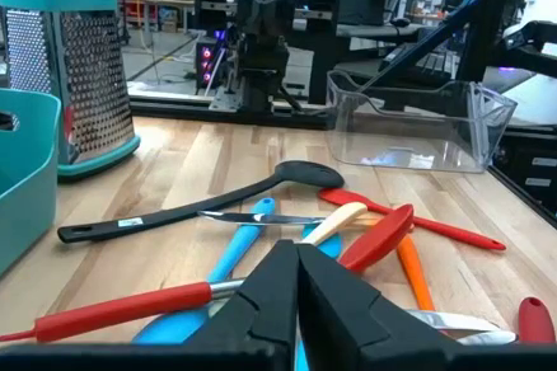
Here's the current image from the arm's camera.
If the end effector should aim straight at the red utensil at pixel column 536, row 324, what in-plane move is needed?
right by 196 mm, down by 144 mm
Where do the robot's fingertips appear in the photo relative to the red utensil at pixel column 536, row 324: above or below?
above
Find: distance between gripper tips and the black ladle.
412 mm
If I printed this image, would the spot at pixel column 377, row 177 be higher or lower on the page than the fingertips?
higher
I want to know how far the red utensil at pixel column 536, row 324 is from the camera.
303 mm
